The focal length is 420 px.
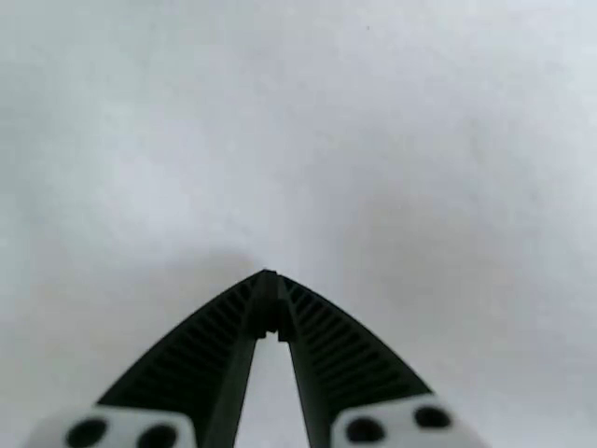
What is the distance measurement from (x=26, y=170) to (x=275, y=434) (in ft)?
0.404

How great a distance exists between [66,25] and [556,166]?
169mm

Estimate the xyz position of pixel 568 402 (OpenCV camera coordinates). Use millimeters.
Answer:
(89, 59, 139)

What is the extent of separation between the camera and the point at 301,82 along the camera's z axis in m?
0.140

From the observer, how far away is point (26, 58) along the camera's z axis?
5.65 inches

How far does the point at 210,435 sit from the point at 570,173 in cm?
13.2

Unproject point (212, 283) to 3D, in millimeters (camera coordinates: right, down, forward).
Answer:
(-29, 20, 142)

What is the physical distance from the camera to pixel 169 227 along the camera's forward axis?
14.3 cm

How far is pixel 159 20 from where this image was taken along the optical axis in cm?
14.2

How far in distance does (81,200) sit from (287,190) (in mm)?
70

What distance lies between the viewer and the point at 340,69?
0.457ft

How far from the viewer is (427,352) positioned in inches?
5.51

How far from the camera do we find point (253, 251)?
0.142 meters

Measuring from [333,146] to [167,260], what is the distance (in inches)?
2.68

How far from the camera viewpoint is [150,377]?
0.291ft

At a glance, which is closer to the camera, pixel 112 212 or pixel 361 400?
pixel 361 400

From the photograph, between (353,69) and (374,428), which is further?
(353,69)

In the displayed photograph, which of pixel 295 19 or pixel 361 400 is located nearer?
pixel 361 400

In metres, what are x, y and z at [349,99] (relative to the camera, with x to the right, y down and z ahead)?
(0.017, -0.041, 0.139)

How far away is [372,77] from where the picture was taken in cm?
13.9
